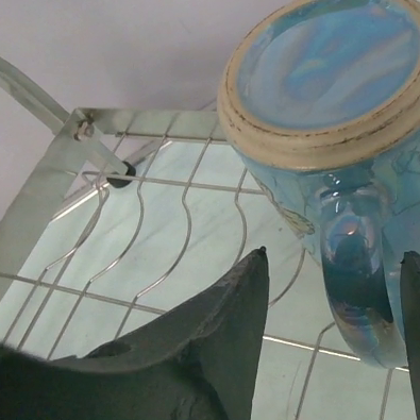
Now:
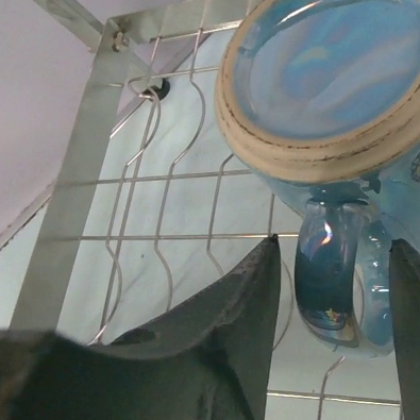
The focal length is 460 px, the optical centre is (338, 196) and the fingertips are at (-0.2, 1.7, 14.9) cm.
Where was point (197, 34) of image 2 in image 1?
[161, 138]
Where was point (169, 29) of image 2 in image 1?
[137, 127]
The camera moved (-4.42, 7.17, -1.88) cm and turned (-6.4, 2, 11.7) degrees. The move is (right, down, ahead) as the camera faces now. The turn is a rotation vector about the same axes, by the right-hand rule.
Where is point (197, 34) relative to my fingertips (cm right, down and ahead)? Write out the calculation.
Same point in image 1: (161, 138)
Lens distortion: small
With the camera's turn undone = (161, 138) rotated by (6.4, -2, -11.7) degrees = (126, 124)
Disparity in y = 124 - 34 = 90 px
Pixels from centre = 124 - 196 = -72 px
Depth = (focal length * move down - pixels from centre * move ahead) / disparity = (460 * 7.17 - (-72) * (-1.88)) / 90 = (3298.2 - 135.36) / 90 = 3162.84 / 90 = 35.1 cm
Right of the camera = (x - centre x) * depth / focal length = (197 - 338) * 35.1 / 460 = -10.8 cm
Down from the camera = (y - centre y) * depth / focal length = (34 - 196) * 35.1 / 460 = -12.4 cm
From the fingertips = (right, down, depth) - fingertips = (-10.8, -12.4, 35.1) - (-0.2, 1.7, 14.9) = (-10.6, -14.1, 20.2) cm
Between the fingers? no
